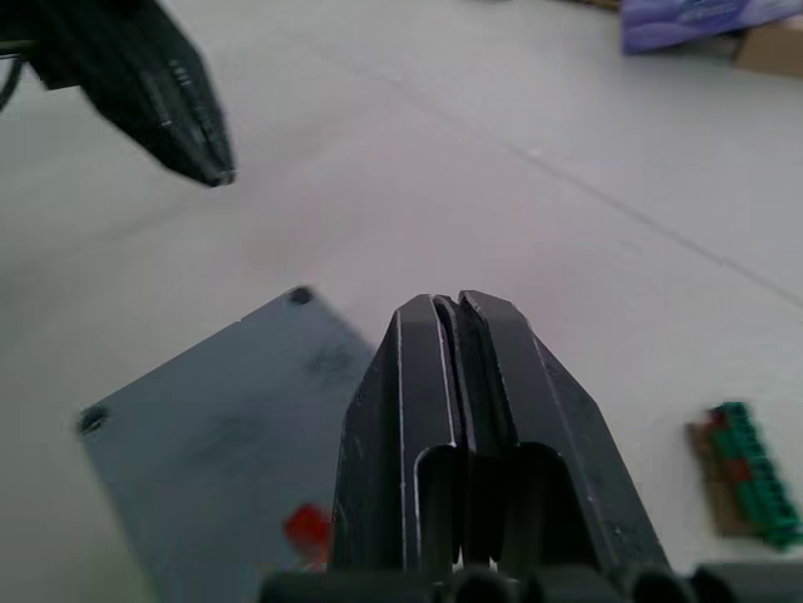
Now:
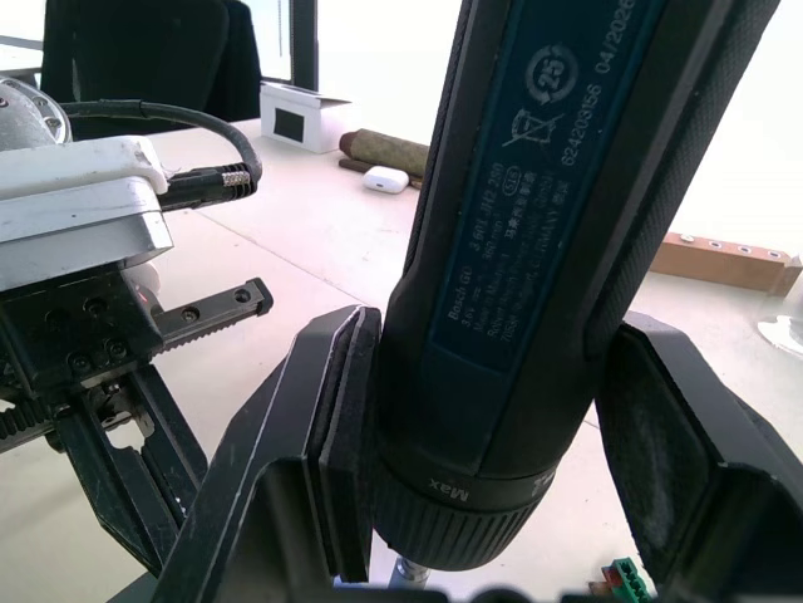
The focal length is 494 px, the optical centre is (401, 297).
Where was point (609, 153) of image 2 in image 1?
out of view
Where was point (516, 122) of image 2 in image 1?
out of view
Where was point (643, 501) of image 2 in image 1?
on the gripper
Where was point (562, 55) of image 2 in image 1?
out of view
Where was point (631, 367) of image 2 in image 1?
on the gripper
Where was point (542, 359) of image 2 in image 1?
out of view
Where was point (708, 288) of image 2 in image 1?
out of view
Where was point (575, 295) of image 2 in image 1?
out of view
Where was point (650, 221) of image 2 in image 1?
out of view
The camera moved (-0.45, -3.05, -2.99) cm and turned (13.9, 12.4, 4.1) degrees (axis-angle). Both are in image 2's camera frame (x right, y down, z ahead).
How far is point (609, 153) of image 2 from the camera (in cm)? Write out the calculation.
Same point in image 1: out of view, so can't triangulate
Depth by eye ≈ 5.8 cm
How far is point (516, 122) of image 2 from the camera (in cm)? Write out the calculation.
Same point in image 1: out of view, so can't triangulate
Depth by eye ≈ 6.0 cm
